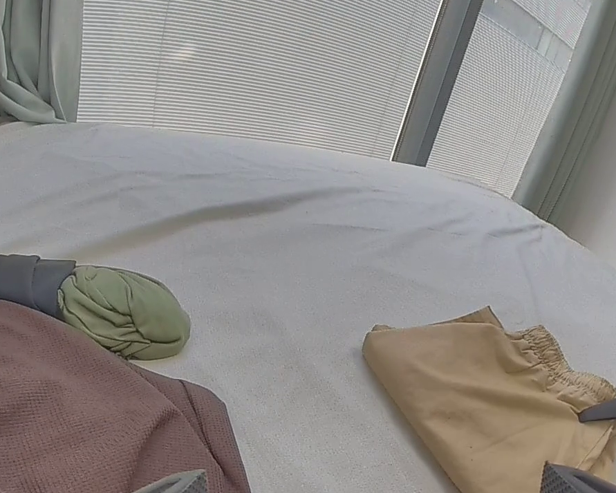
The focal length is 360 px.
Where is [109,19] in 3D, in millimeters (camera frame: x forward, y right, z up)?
(986, -637, 717)

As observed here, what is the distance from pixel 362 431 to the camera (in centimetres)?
27.8

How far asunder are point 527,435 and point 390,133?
1.462 meters

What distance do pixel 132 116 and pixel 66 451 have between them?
1.214m

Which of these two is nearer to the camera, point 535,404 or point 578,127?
point 535,404

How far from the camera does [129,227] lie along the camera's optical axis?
0.489m

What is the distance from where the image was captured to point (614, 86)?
1.463 metres

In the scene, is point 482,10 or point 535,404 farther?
point 482,10

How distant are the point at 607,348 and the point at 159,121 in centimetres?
139.3

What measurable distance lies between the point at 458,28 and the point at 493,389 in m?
1.477

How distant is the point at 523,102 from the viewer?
1.531m

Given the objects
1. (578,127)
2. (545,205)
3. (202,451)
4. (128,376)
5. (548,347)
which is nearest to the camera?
(202,451)

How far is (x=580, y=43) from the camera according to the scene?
137.0cm

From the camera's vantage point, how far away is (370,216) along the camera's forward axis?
74.1 cm

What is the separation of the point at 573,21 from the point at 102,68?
81.44 inches

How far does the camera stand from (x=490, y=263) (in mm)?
670

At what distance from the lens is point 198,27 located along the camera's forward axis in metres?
1.100

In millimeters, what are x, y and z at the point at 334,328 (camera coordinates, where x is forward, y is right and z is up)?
(393, 29, -92)

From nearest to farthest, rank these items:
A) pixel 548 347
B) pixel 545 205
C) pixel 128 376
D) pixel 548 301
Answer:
pixel 128 376
pixel 548 347
pixel 548 301
pixel 545 205

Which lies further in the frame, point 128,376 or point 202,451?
point 128,376

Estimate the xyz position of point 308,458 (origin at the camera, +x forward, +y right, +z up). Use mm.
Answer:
(248, -4, -162)

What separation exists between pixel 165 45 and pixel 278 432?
4.072ft

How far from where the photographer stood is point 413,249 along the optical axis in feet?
2.092
